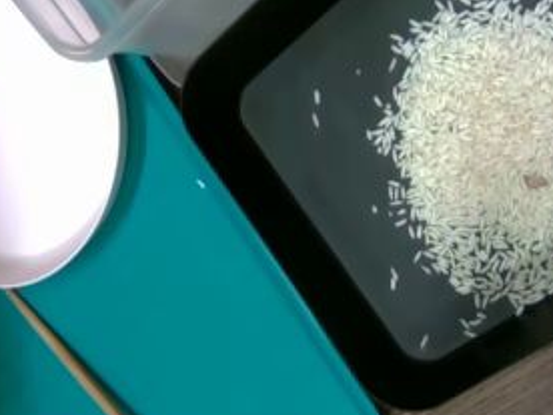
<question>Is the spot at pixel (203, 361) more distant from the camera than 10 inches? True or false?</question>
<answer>True.</answer>
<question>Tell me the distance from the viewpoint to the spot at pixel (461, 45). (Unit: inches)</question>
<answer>11.4 inches.</answer>
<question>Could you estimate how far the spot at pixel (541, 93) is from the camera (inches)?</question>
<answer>11.0 inches.</answer>
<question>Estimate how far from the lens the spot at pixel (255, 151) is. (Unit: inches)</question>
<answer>13.1 inches.</answer>
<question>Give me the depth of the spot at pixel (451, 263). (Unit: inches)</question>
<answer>11.8 inches.</answer>
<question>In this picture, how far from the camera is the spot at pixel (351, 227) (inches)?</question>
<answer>12.5 inches.</answer>
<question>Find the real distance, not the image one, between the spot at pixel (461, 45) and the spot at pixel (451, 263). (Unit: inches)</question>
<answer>3.8 inches.</answer>
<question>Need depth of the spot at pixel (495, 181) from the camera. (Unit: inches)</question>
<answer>11.4 inches.</answer>
